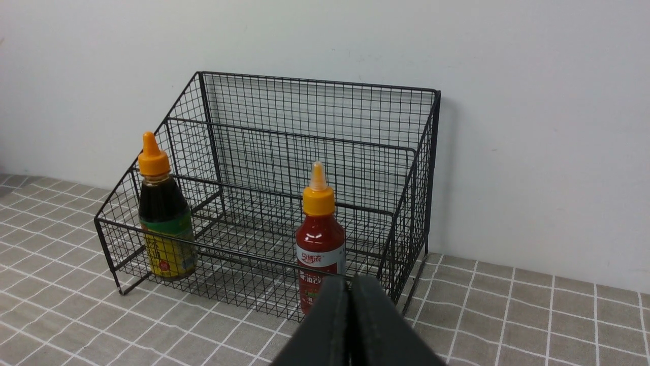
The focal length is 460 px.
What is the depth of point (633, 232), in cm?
55.2
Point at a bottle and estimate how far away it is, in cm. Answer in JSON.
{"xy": [165, 219], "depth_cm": 53.3}
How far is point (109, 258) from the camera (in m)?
0.63
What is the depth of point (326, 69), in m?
0.61
